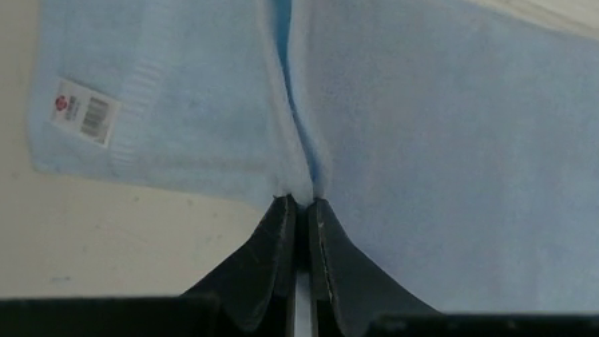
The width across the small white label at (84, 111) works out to 4 cm.
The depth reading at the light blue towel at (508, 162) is 31 cm.
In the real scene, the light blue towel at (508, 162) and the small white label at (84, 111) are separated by 26 cm, point to point.
